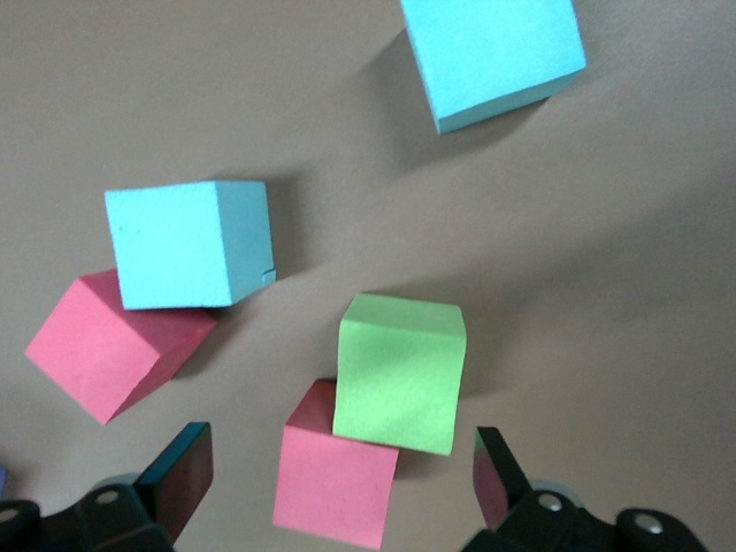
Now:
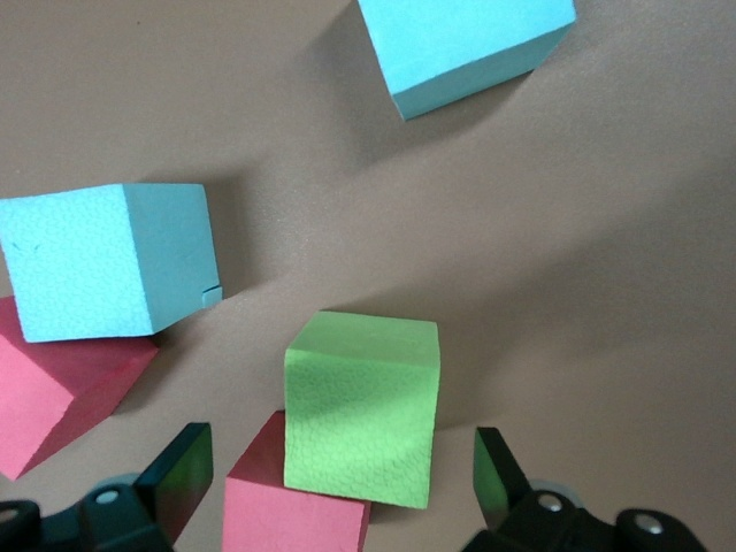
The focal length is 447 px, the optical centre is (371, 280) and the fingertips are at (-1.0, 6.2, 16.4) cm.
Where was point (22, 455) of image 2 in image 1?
[113, 403]
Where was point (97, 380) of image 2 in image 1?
[174, 344]
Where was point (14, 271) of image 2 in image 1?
[119, 250]
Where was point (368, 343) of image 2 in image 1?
[406, 319]
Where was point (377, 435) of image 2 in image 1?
[412, 393]
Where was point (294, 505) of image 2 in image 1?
[340, 449]
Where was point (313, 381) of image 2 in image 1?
[362, 347]
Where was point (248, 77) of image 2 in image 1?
[308, 93]
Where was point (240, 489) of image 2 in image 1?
[296, 435]
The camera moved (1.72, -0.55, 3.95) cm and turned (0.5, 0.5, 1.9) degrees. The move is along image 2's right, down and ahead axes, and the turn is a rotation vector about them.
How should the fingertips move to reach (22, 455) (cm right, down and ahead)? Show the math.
In image 1: (113, 403)
Lens distortion: small
Without the rotation = (113, 403) rotated by (-0.5, -0.5, -1.9) degrees = (111, 416)
Shift in x = 111 - 22 = 89 px
Pixels from centre = 111 - 371 = -260 px
Depth = (focal length × move right - pixels from centre × move ahead) / shift = (447 × 1.72 - (-260) × 3.95) / 89 = (768.84 - (-1027)) / 89 = 1795.84 / 89 = 20.2 cm
Right of the camera ≈ -15.9 cm
Down from the camera ≈ 8.0 cm
Offset = (right, down, depth) - fingertips = (-15.9, 8.0, 20.2) - (-1.0, 6.2, 16.4) = (-14.9, 1.8, 3.8) cm
Is that point where the fingertips would close? no
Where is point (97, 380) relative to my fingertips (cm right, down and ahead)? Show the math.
In image 1: (174, 344)
Lens distortion: small
Without the rotation = (174, 344) rotated by (-0.5, -0.5, -1.9) degrees = (171, 355)
Shift in x = 171 - 97 = 74 px
Pixels from centre = 171 - 371 = -200 px
Depth = (focal length × move right - pixels from centre × move ahead) / shift = (447 × 1.72 - (-200) × 3.95) / 74 = (768.84 - (-790)) / 74 = 1558.84 / 74 = 21.1 cm
Right of the camera ≈ -13.1 cm
Down from the camera ≈ 4.7 cm
Offset = (right, down, depth) - fingertips = (-13.1, 4.7, 21.1) - (-1.0, 6.2, 16.4) = (-12.1, -1.5, 4.7) cm
Is that point where the fingertips would close? no
